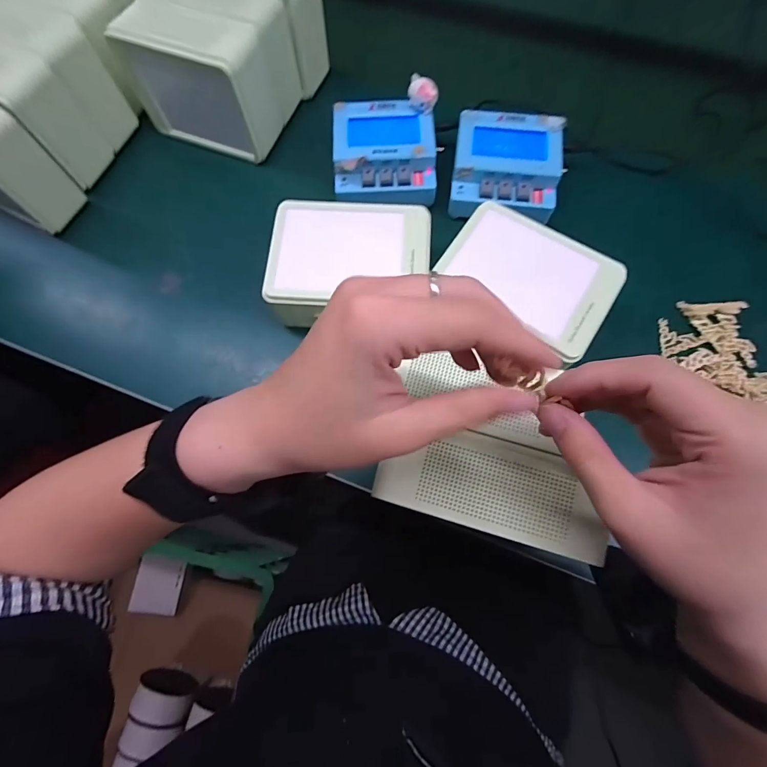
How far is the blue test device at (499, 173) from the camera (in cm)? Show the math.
Edges: (453, 168), (563, 167)
Real size ≈ 11.1 cm
Size in pixels = √((563 - 453)² + (168 - 167)²) = 110 px
Focal length ≈ 390 px
Distance from the camera = focal length × real size / size in pixels = 390 × 11.1 / 110 = 39.4 cm
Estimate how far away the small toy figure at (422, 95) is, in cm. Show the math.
Edges: (423, 76), (423, 112)
Real size ≈ 3.6 cm
Size in pixels = 112 - 76 = 36 px
Distance from the camera = focal length × real size / size in pixels = 390 × 3.6 / 36 = 39.0 cm
